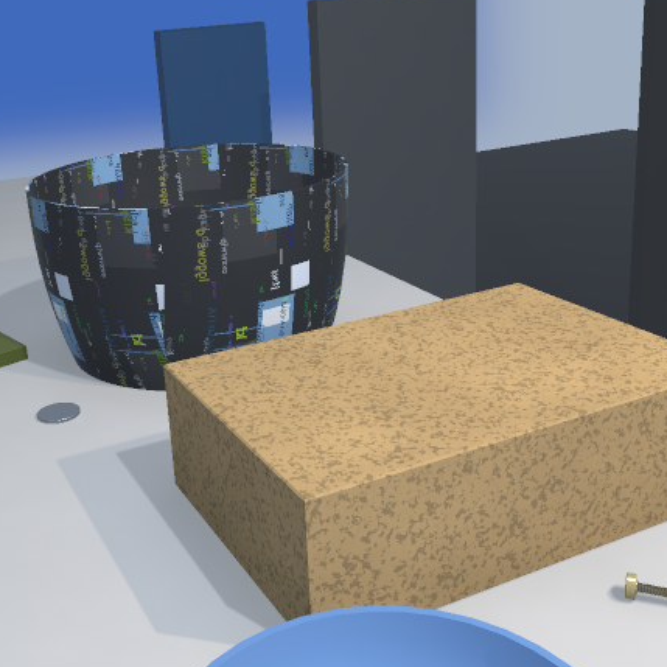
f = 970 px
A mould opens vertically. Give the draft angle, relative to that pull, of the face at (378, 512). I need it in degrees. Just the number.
0

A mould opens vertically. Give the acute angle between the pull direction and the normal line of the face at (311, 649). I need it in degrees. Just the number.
65

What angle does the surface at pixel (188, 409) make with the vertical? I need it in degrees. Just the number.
0

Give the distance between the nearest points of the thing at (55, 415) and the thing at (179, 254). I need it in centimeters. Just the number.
3.2

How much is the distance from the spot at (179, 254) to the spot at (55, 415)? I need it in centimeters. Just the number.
11.7

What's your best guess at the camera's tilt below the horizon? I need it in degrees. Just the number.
21

